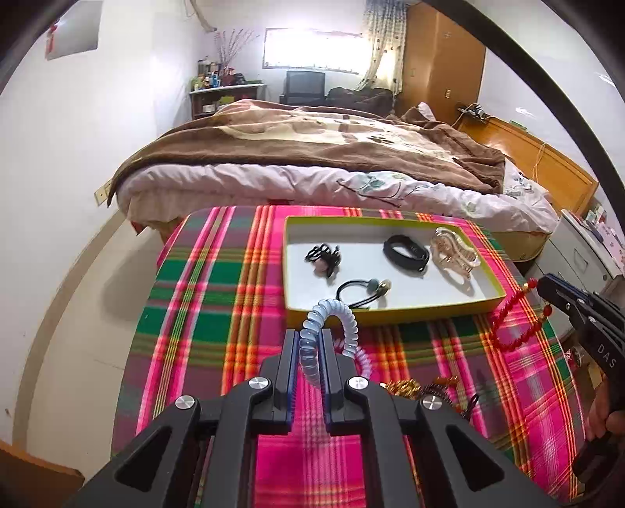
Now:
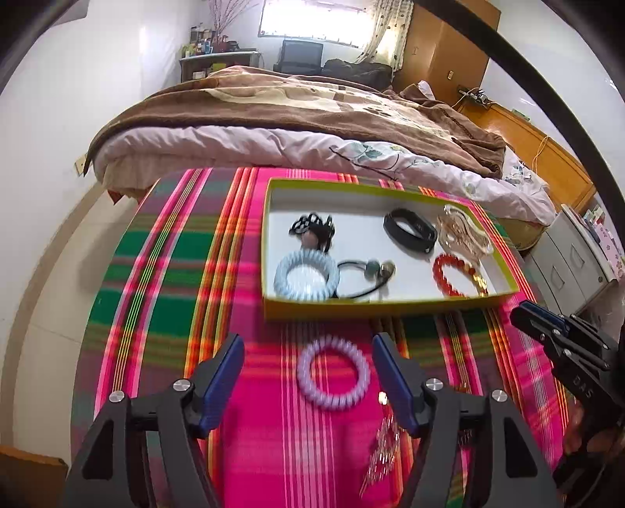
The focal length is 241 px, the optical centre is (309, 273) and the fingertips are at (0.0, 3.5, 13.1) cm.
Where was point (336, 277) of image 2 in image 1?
[344, 293]
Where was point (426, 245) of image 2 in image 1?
[420, 265]
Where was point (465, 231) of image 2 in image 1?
[453, 249]
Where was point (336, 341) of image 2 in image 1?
[344, 343]
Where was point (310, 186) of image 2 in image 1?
[321, 221]
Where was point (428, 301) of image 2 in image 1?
[420, 307]
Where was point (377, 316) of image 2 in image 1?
[377, 323]
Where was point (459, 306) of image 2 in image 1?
[449, 313]
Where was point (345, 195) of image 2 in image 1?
[350, 227]
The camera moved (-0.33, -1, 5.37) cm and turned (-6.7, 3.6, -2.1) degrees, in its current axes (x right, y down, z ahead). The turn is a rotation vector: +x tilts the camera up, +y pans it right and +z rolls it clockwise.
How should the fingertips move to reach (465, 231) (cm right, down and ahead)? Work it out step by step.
Same point in image 1: (453, 249)
Lens distortion: too large to triangulate
Depth by eye: about 23.5 cm
Right of the camera: about 18.2 cm
Down from the camera: about -4.8 cm
Offset = (right, down, depth) - fingertips = (18.2, -4.8, 23.5) - (0.0, 3.5, 13.1) = (18.2, -8.3, 10.4) cm
Between the fingers? no
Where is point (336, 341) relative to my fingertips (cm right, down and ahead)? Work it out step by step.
Same point in image 1: (344, 343)
Lens distortion: small
Corrected for the turn = (344, 343) rotated by (6.7, -3.6, 2.1) degrees = (326, 314)
Shift in y = 314 - 341 = -27 px
Pixels from centre = 314 - 273 = 41 px
Depth = (focal length * move down - pixels from centre * move ahead) / shift = (241 * (-1) - 41 * 5.37) / (-27) = (-241 - 220.17) / (-27) = -461.17 / (-27) = 17.1 cm
Right of the camera: about 2.0 cm
Down from the camera: about 5.0 cm
Offset = (right, down, depth) - fingertips = (2.0, 5.0, 17.1) - (0.0, 3.5, 13.1) = (2.0, 1.5, 4.0) cm
Between the fingers? no
